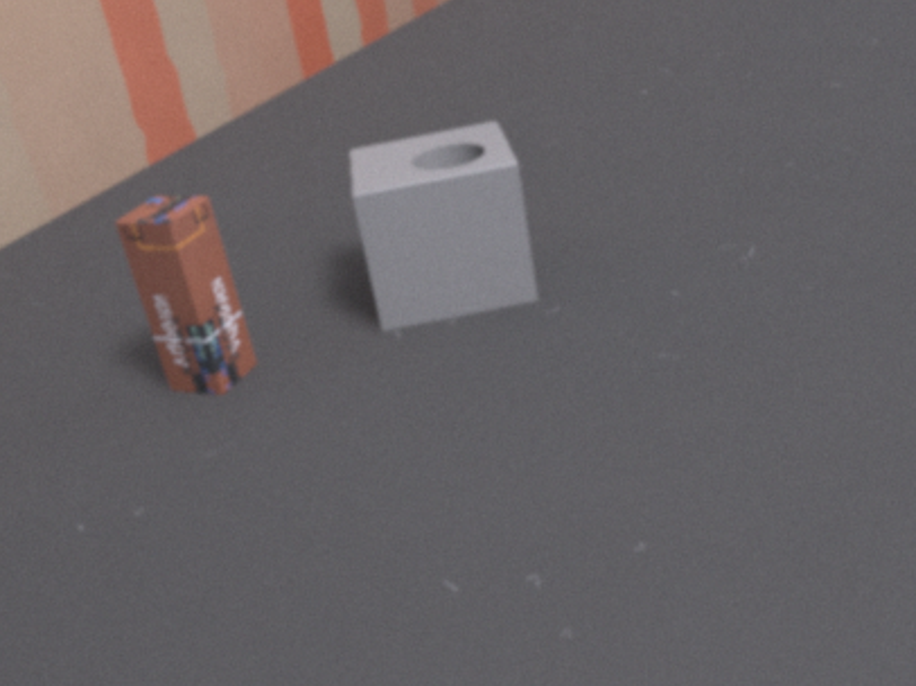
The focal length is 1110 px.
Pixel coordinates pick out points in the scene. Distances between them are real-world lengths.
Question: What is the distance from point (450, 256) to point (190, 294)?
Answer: ~9.7 cm

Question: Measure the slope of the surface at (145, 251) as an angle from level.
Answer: ~90 deg

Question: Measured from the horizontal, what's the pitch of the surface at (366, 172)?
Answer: ~0 deg

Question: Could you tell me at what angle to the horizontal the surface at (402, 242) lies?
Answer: ~90 deg

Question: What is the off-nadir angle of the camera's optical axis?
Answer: ~63 deg

